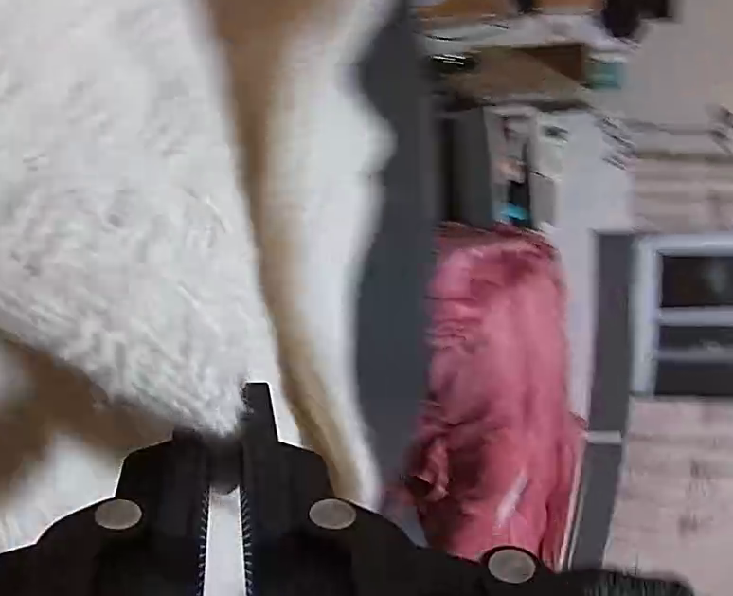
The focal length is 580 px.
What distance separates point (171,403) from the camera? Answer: About 11.6 cm.
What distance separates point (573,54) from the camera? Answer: About 236.2 cm.
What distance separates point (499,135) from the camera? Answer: About 252.2 cm.
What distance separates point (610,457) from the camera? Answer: About 265.6 cm.
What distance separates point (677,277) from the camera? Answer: About 266.8 cm.
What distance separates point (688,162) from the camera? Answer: About 248.6 cm.
